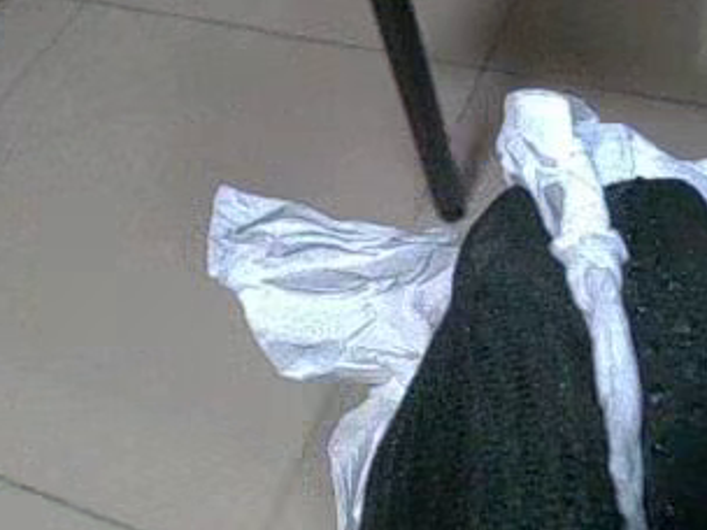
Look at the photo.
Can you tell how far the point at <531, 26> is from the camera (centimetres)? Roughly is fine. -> 99cm.
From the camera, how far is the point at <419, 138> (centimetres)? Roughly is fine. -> 79cm.
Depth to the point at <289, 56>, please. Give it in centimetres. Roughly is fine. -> 105cm.
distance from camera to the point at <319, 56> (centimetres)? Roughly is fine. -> 104cm.
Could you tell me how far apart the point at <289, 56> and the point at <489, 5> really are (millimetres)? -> 229mm.
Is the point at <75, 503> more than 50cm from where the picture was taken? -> Yes.
